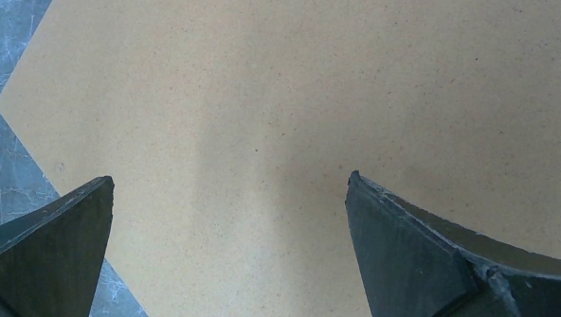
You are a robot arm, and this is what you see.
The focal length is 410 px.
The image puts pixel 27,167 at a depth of 268 millimetres.
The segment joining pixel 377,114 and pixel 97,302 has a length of 196 millimetres.
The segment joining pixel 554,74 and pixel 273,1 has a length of 122 millimetres.
